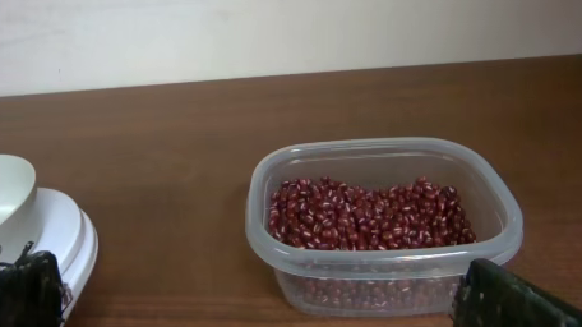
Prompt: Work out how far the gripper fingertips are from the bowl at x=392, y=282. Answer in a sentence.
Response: The distance from the fingertips to the bowl at x=392, y=282 is 166 mm.

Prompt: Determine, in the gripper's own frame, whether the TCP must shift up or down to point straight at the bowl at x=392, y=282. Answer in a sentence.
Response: In the gripper's frame, the vertical direction toward the bowl at x=392, y=282 is down.

